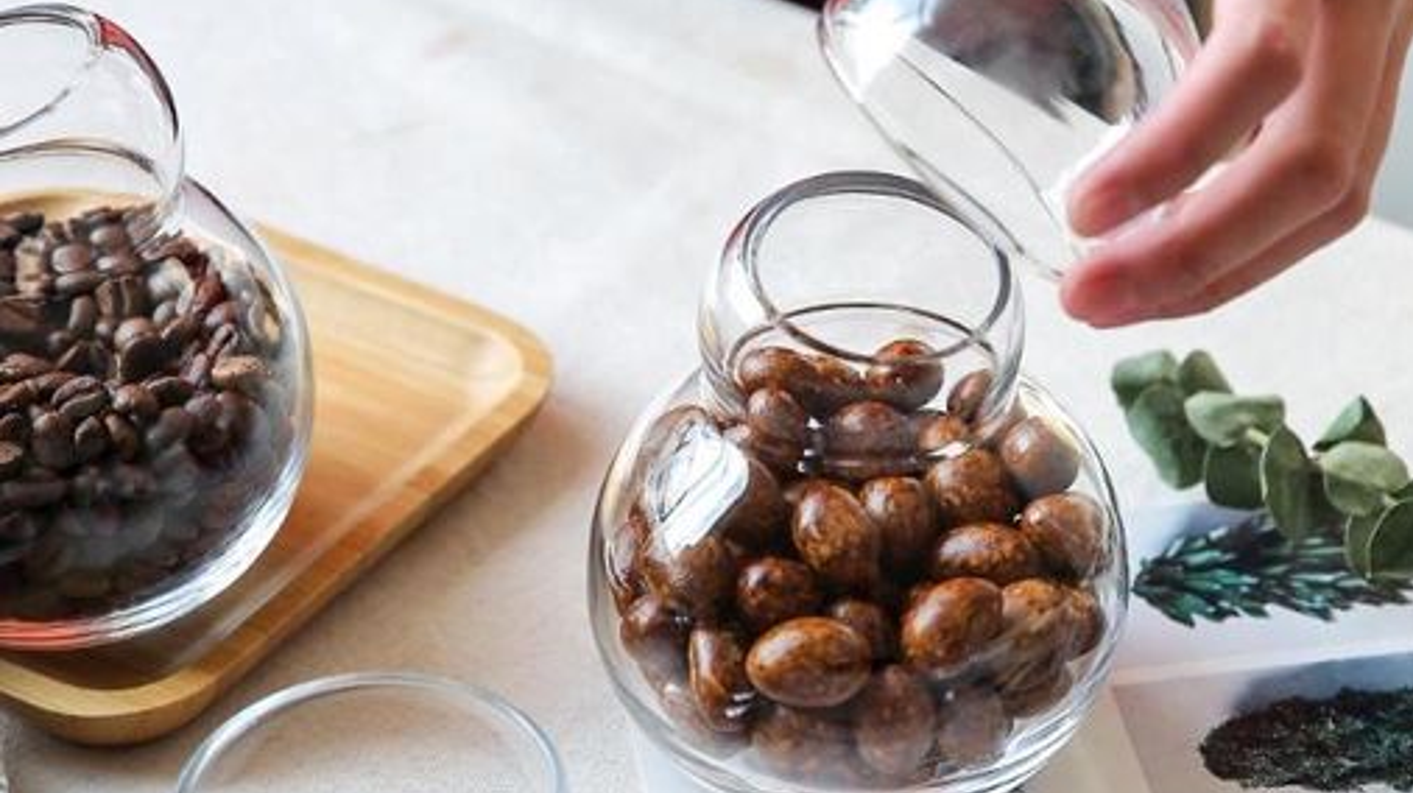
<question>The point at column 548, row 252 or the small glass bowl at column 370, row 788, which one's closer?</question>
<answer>the small glass bowl at column 370, row 788</answer>
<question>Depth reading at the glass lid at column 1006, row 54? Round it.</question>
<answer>67 cm</answer>
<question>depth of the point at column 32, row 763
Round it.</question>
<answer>72 cm</answer>
